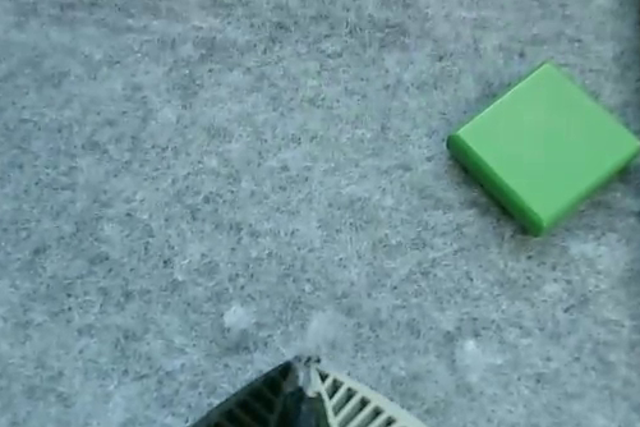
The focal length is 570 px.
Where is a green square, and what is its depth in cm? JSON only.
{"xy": [546, 147], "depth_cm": 14.7}
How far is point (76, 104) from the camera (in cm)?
17.4
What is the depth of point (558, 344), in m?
0.144
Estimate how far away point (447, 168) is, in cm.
15.8
